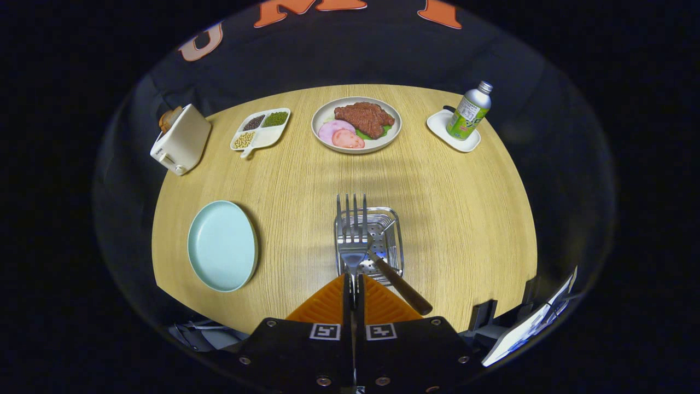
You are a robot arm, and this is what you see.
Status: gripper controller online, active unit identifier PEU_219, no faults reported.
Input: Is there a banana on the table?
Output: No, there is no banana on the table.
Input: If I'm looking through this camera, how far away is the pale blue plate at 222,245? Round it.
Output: 29 centimeters
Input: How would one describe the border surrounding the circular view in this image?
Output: Dark, nearly black.
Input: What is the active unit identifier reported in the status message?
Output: The active unit identifier reported is PEU_219.
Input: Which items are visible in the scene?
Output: The scene shows a toaster, a divided dish of small foods, a plate of food, a bottle on a white dish, an empty plate, a fork, a metal tray and a dark-handled utensil on a wooden table.
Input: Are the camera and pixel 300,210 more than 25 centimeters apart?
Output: yes
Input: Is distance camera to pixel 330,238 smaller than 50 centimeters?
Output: yes
